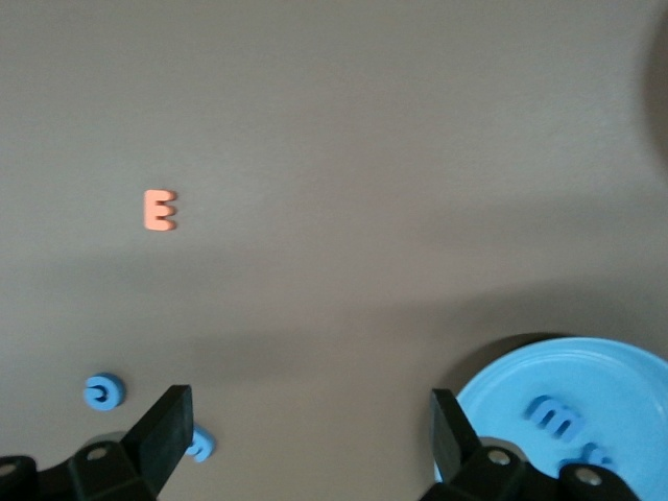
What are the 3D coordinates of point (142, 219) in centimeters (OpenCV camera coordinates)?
(-15.9, -2.9, 32.8)

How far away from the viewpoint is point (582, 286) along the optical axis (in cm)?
29.9

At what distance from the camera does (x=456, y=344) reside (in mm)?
315

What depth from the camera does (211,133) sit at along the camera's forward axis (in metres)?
0.31

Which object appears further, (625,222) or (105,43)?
(105,43)

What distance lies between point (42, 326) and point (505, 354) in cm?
39.2

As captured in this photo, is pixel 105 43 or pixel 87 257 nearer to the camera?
pixel 105 43

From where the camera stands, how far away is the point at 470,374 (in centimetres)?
31.7

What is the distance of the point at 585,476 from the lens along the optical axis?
95 mm

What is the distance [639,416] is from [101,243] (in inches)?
17.49

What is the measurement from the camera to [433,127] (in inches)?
11.59

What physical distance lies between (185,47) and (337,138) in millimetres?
136

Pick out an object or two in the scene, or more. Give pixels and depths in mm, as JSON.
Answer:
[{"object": "blue plate", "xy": [617, 376], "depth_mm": 297}]

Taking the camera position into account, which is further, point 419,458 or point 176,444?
point 419,458

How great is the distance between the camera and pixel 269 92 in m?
0.30

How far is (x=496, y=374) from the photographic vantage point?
299 mm

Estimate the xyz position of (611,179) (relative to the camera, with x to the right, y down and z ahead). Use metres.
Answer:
(0.196, -0.054, 0.287)

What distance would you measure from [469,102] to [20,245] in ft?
1.26
